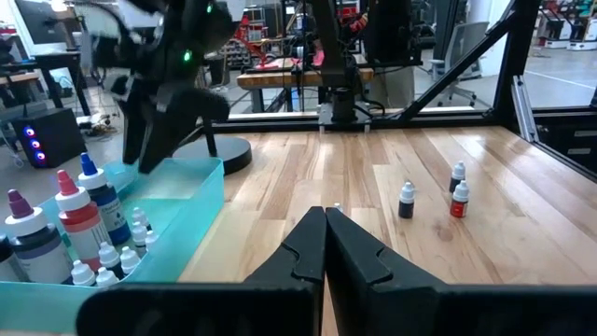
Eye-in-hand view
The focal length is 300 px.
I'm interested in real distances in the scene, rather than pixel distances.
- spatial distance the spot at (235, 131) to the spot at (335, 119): 25.9 cm
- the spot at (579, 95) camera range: 298.9 cm
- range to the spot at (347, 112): 72.5 cm
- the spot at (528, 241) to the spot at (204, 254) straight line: 37.6 cm
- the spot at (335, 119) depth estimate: 73.3 cm
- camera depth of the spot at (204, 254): 35.8 cm
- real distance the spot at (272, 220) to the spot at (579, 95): 391.2 cm
